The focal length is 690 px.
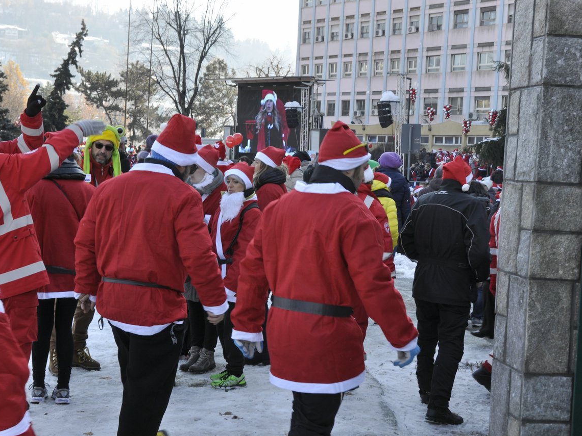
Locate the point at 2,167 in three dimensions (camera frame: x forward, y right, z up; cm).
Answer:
(402, -172, 30)

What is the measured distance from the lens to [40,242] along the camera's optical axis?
541 cm

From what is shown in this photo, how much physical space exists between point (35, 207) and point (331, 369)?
3.07m

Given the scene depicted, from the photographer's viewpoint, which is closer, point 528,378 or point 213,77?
point 528,378

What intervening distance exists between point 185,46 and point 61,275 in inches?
1786

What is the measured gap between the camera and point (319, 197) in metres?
3.56

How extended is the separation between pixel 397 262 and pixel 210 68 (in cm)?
5042

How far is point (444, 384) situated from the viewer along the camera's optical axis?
5345mm

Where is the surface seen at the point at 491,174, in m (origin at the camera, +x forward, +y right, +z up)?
(13.67, 3.89, 0.85)

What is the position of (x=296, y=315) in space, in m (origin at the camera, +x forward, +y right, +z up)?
(3.52, 0.03, -0.50)

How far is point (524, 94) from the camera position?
416 centimetres

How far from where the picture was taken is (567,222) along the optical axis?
4000 millimetres

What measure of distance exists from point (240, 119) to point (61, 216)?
28613 millimetres

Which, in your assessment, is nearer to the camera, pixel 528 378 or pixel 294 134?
pixel 528 378

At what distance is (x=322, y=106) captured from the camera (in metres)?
69.5

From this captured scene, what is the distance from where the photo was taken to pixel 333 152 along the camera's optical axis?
3692 millimetres

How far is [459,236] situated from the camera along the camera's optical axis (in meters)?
5.45

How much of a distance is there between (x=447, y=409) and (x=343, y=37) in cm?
6517

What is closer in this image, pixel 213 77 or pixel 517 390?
pixel 517 390

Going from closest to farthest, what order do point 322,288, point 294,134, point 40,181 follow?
1. point 322,288
2. point 40,181
3. point 294,134

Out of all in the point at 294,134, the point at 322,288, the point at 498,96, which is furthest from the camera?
the point at 498,96

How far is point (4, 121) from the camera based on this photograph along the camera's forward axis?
30867 millimetres

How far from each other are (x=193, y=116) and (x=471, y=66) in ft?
77.2
